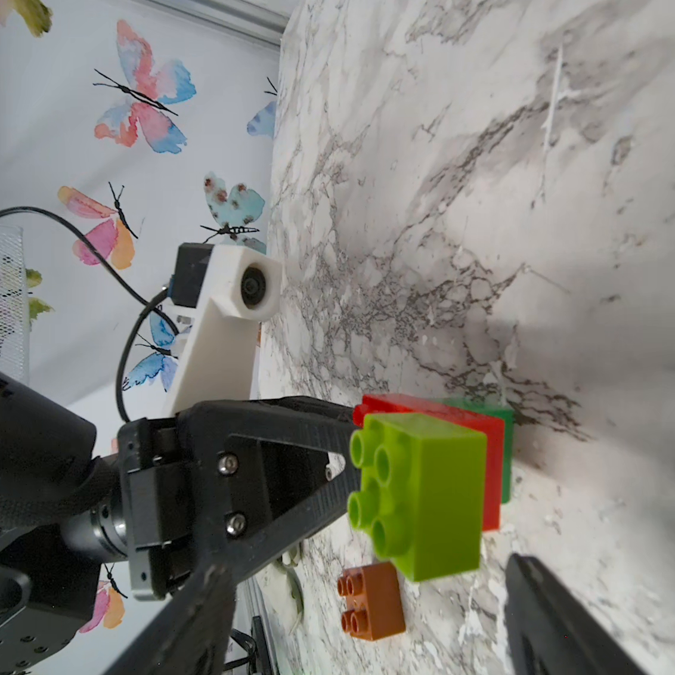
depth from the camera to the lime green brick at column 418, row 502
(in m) 0.091
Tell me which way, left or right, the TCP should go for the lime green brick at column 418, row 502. right
